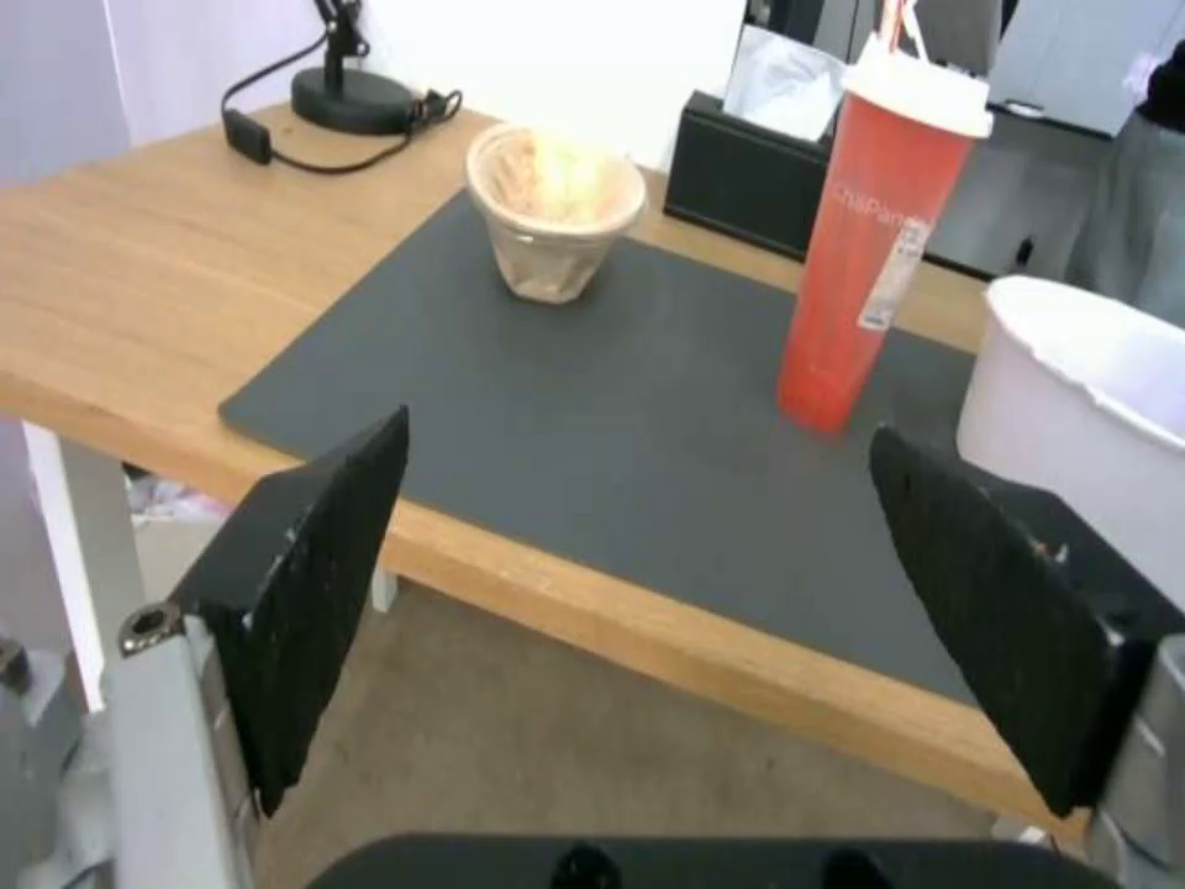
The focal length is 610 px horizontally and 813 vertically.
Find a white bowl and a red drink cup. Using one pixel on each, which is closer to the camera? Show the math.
White bowl: at (557, 199), depth ≈ 56.5 cm
Red drink cup: at (911, 119), depth ≈ 33.9 cm
Comparison: 33.9 < 56.5
Answer: red drink cup
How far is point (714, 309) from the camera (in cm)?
54.8
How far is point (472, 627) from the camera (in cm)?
129.8
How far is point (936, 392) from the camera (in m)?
0.524
